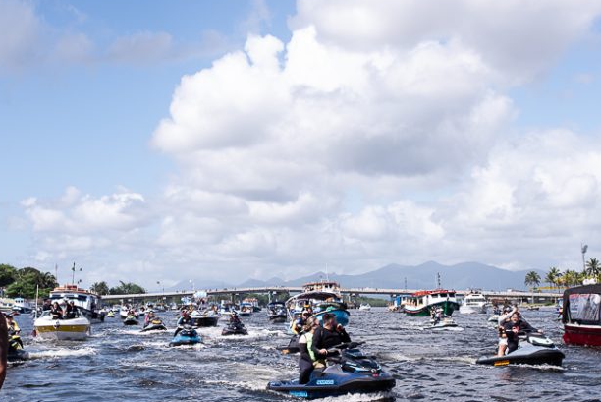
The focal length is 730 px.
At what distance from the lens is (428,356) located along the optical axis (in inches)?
1165

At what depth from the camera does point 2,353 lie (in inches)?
212

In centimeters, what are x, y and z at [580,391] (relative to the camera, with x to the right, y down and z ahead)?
(691, 470, 1781)

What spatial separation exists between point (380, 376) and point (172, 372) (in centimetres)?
967

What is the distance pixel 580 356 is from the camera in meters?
28.0

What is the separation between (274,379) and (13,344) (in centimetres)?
1114

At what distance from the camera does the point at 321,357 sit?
55.2ft

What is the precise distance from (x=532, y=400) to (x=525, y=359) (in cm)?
755

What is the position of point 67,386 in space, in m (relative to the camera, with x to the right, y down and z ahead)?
(-6.38, 5.08, 19.54)

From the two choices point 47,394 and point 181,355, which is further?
point 181,355

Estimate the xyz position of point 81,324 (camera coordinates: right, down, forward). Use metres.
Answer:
(-12.38, 6.99, 40.44)

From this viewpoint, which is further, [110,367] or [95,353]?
[95,353]

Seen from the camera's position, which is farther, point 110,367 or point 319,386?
point 110,367

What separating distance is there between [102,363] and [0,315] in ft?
74.9

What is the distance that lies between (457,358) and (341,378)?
44.7 feet

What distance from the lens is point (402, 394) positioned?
57.4 ft

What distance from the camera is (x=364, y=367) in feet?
55.6

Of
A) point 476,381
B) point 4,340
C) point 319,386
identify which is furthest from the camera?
point 476,381

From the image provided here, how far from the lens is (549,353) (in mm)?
23163

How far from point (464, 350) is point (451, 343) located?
5784 mm

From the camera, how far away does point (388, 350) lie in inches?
1330

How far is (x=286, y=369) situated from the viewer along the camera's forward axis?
2439cm

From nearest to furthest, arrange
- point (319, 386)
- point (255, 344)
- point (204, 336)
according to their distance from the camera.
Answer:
point (319, 386) < point (255, 344) < point (204, 336)
